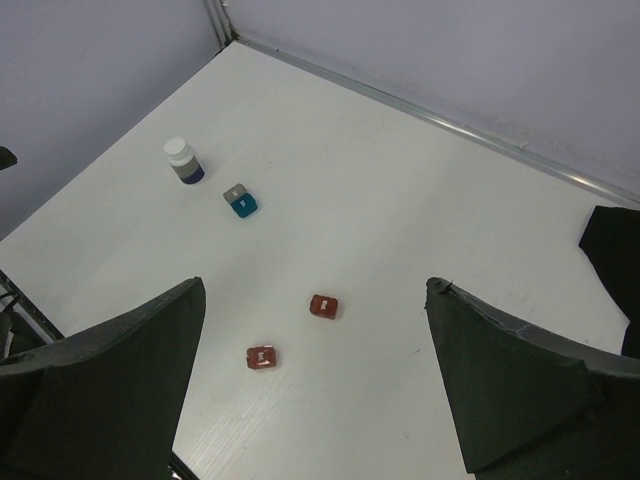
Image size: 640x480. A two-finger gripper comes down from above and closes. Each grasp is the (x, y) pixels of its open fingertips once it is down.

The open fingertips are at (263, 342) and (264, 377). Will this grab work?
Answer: Yes

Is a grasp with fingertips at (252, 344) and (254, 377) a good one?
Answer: Yes

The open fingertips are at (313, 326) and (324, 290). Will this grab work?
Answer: Yes

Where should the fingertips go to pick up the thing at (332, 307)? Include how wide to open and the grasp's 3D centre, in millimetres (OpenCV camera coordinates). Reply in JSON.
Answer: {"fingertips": [[320, 325], [329, 294]], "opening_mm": 50, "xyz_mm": [8, 104, 592]}

